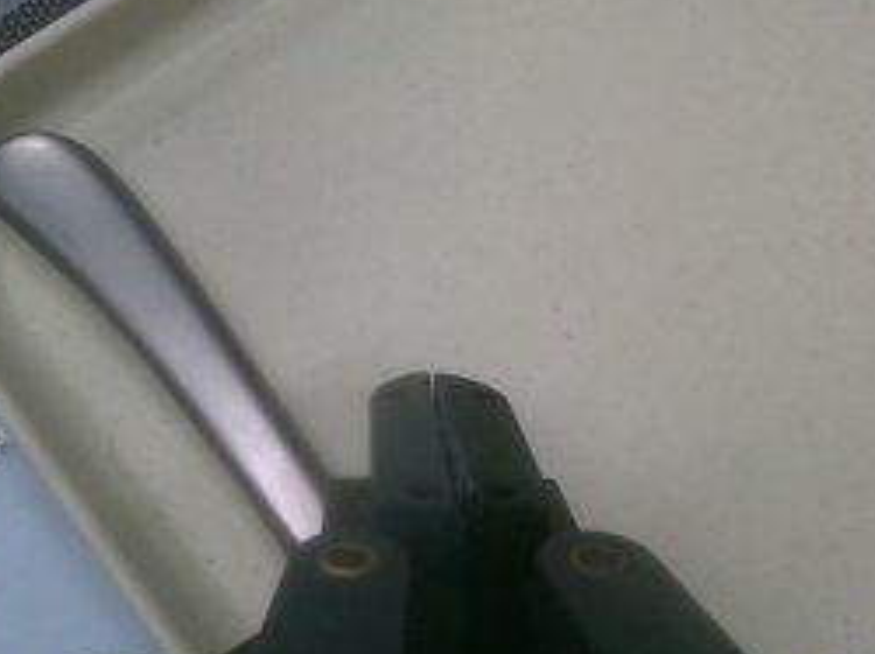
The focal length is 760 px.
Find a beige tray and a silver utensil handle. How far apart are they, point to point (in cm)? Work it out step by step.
Beige tray: pixel (684, 204), depth ≈ 12.9 cm
Silver utensil handle: pixel (54, 190), depth ≈ 12.4 cm
Gap in the image plane ≈ 10.5 cm
Depth gap = 12.9 - 12.4 = 0.5 cm
Straight-line distance = sqrt(gap in the image plane^2 + depth gap^2) = sqrt(10.5^2 + 0.5^2) = 10.5 cm
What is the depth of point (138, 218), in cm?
12.5
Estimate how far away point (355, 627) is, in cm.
6.2
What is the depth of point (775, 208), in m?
0.129
